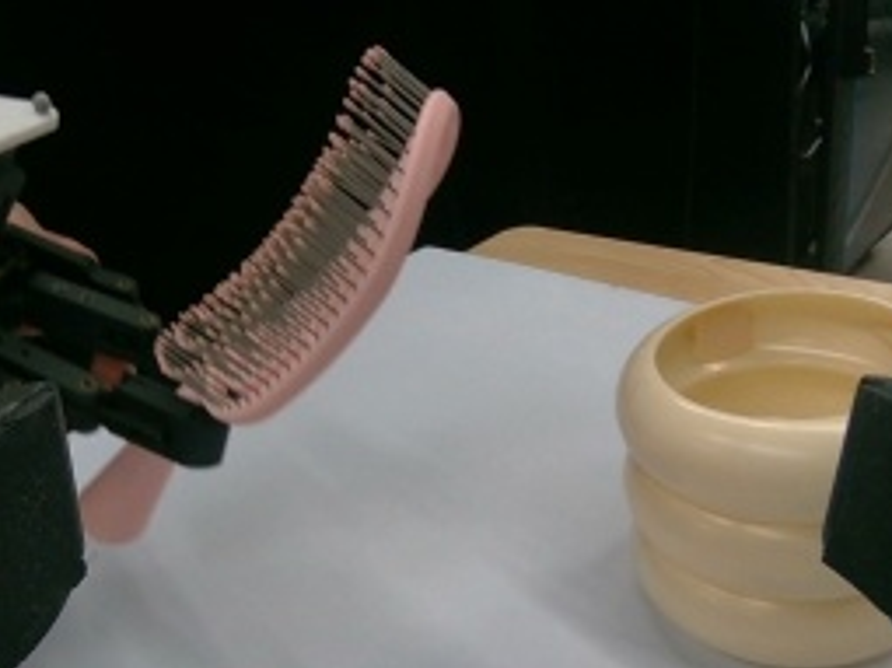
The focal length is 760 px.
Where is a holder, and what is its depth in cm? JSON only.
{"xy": [781, 473], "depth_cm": 20.8}
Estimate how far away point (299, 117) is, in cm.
119.3
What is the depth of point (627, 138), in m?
1.37
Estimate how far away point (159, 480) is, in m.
0.30
